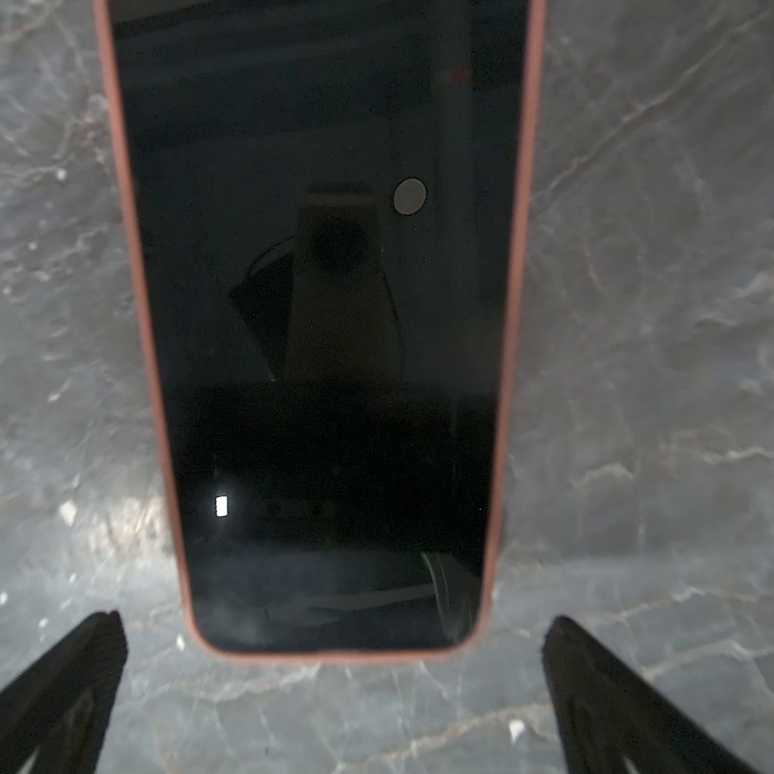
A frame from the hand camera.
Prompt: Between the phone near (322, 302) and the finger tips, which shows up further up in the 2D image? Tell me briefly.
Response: The phone near (322, 302) is further up in the 2D image.

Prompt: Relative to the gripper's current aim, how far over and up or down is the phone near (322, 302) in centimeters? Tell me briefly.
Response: Translate 0.1 cm left and 6.1 cm up.

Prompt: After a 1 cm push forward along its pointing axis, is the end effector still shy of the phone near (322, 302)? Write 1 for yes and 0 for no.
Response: 1

